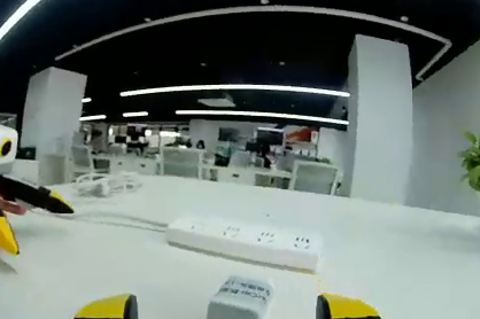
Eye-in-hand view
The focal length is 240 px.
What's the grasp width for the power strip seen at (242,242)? The power strip seen at (242,242): about 0.053 metres.
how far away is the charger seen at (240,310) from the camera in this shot Somewhere near 0.137 metres.
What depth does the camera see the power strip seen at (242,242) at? Its depth is about 0.297 metres.
